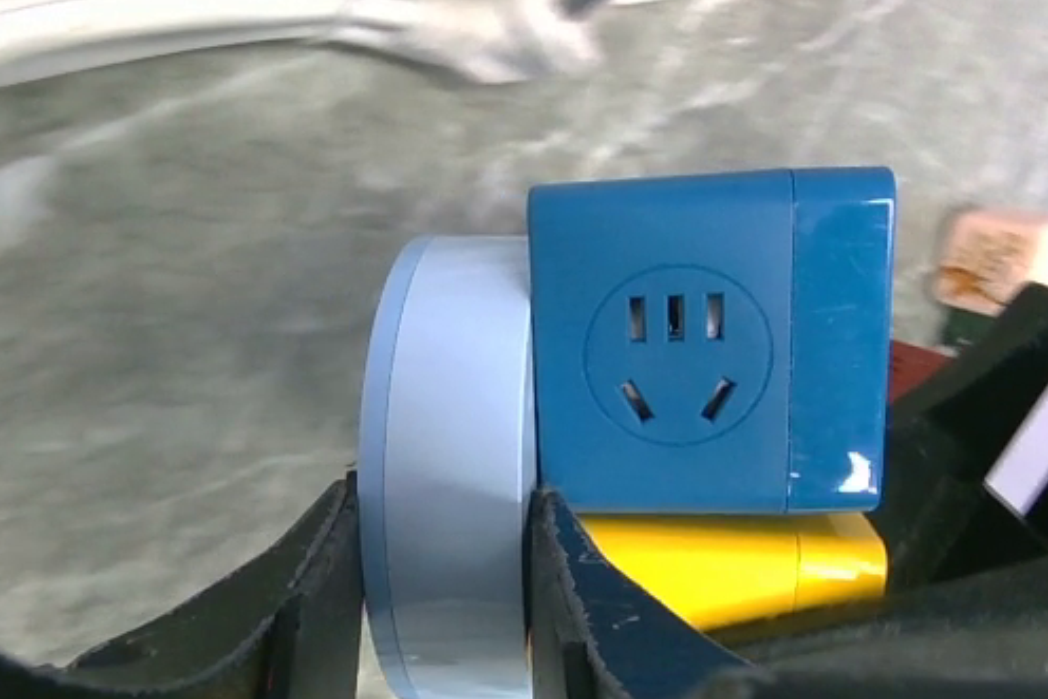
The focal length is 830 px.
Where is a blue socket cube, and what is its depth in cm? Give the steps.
Pixel: (710, 311)
Edge pixels: (533, 341), (888, 341)
Apparent size = 888 - 533 = 355 px
Physical size ≈ 5.8 cm
Distance from the camera = focal length * physical size / apparent size = 830 * 5.8 / 355 = 13.6 cm
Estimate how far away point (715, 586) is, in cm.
14.8
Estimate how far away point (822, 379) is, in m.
0.14
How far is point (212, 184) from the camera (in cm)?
20.1
